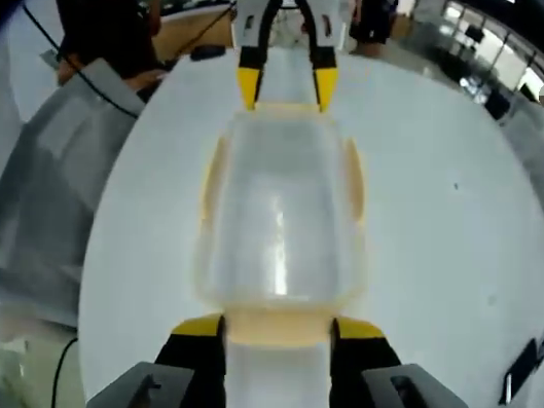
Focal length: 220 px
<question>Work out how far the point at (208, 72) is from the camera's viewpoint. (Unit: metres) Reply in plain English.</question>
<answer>Depth: 0.434 m.</answer>
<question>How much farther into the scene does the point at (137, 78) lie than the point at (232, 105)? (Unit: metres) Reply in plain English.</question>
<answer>Something like 0.196 m.</answer>
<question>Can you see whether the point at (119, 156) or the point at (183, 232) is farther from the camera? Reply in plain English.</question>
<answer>The point at (119, 156) is the more distant one.</answer>
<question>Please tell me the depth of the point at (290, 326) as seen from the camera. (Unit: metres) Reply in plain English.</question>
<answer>Roughly 0.109 m.</answer>
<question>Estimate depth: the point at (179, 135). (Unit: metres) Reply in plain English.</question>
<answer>Roughly 0.317 m from the viewpoint.</answer>
